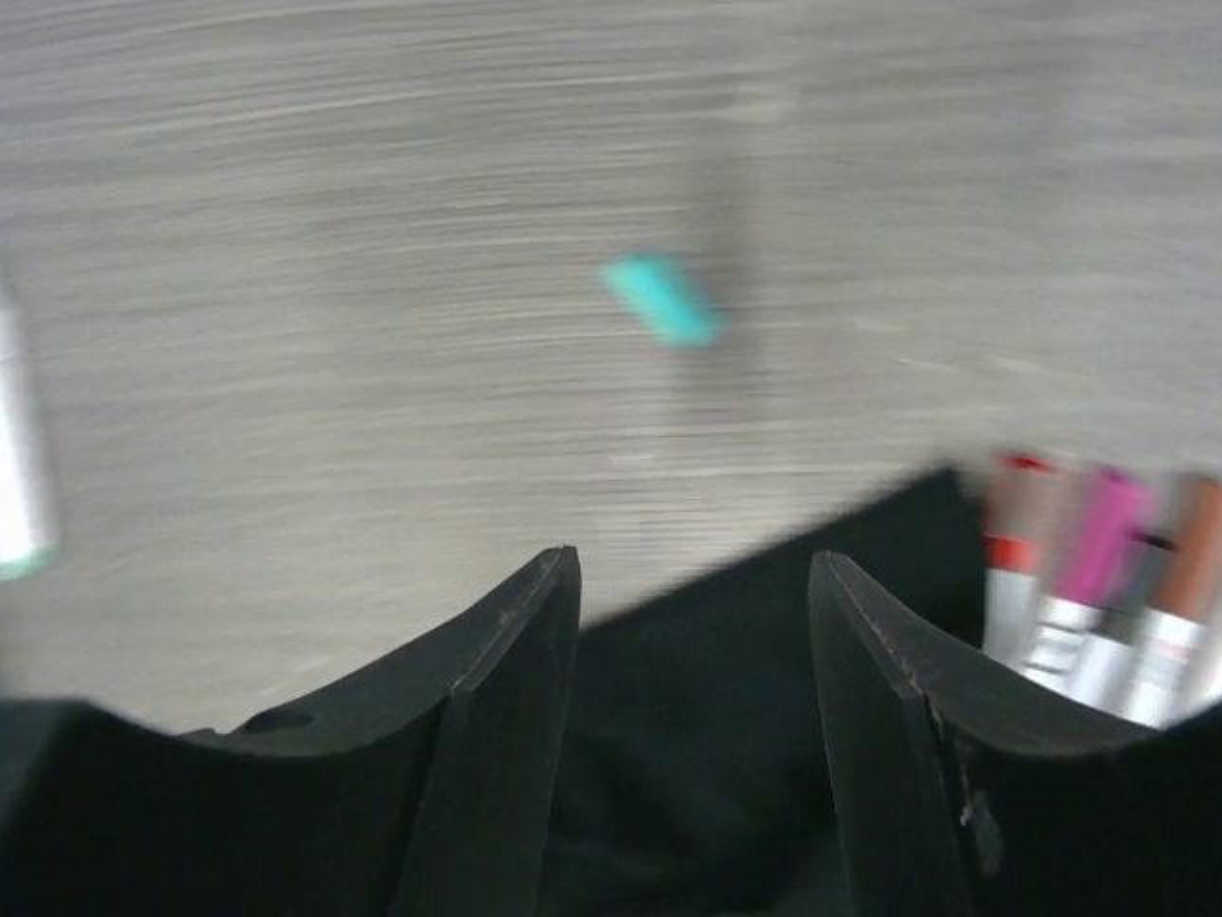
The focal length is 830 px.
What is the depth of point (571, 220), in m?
0.25
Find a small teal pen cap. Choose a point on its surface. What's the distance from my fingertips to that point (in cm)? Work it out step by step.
Where the fingertips would meet: pixel (689, 569), depth ≈ 14.9 cm
Small teal pen cap: pixel (646, 277), depth ≈ 24.9 cm
Forward = object depth - fingertip depth = 24.9 - 14.9 = 10.0 cm
Right of the fingertips ≈ -1.5 cm
Down from the fingertips ≈ -7.5 cm
Total distance = √(forward² + right² + down²) = √(10.0² + (-1.5)² + (-7.5)²) = 12.6 cm
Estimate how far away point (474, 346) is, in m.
0.26
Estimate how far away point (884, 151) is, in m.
0.23
